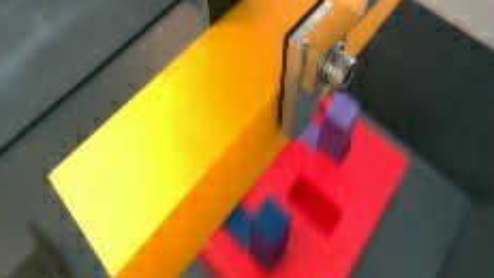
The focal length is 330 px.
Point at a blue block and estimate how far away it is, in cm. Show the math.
Position in the image: (270, 229)
Endpoints: (251, 251), (288, 215)
Apparent size = √((288 - 251)² + (251 - 215)²) = 52 px
Physical size ≈ 5.4 cm
Distance = focal length × physical size / apparent size = 330 × 5.4 / 52 = 34.3 cm
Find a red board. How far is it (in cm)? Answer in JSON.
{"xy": [334, 210], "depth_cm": 39.7}
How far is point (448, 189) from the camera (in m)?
0.456
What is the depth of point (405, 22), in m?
0.393
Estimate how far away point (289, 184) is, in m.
0.412
